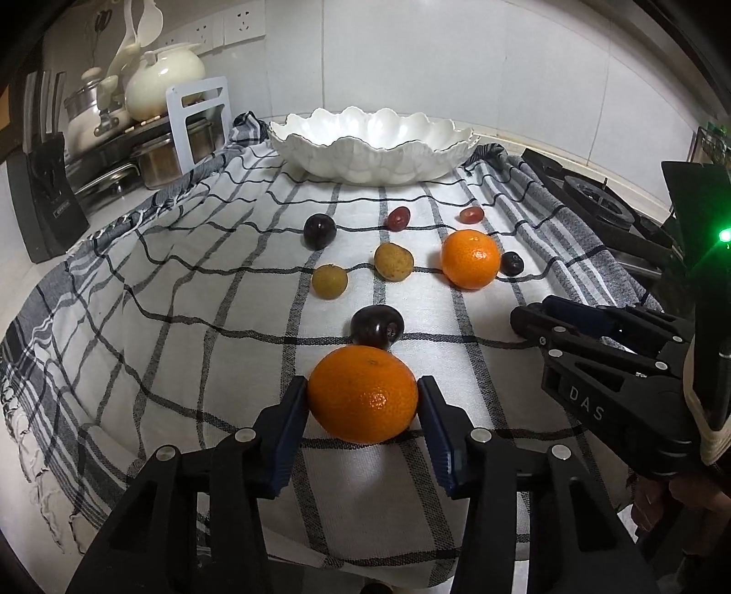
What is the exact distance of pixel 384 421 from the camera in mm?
95

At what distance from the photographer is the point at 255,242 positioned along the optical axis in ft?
0.747

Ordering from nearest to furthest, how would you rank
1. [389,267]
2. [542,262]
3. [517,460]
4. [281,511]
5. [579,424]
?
[517,460]
[281,511]
[579,424]
[389,267]
[542,262]

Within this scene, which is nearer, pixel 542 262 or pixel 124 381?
pixel 124 381

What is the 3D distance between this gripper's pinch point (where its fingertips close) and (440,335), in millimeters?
62

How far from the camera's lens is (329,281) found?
0.570 feet

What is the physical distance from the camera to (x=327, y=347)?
0.158 metres

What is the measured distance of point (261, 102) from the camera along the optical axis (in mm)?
412

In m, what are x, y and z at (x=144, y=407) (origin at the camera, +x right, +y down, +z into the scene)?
(-0.126, 0.057, 0.119)

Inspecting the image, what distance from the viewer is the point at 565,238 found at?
8.59 inches

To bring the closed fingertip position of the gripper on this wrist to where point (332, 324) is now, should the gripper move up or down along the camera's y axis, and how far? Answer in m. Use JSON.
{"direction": "up", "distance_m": 0.026}

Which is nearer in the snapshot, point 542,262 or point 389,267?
point 389,267

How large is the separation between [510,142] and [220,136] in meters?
0.565

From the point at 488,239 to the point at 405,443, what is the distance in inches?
5.74

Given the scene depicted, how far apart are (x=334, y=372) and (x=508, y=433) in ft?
0.314

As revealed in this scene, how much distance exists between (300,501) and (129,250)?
308 mm

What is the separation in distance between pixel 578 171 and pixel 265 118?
0.679 metres

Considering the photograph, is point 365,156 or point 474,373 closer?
point 474,373

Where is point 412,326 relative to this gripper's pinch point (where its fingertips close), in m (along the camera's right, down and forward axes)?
(0.031, -0.024, 0.038)

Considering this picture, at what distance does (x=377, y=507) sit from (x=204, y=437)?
0.291 feet

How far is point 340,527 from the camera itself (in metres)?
0.092

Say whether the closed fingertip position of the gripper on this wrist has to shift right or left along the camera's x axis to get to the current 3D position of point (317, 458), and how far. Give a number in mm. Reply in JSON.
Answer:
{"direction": "left", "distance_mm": 20}

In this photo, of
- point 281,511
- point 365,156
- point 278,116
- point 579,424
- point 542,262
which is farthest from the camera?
point 278,116

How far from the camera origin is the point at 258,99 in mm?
407

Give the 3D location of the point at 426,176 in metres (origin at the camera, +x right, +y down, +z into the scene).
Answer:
(0.074, -0.154, 0.292)

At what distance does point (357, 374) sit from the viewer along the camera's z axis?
0.102 metres

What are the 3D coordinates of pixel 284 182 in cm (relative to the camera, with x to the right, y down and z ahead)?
(-9.6, -15.8, 31.5)
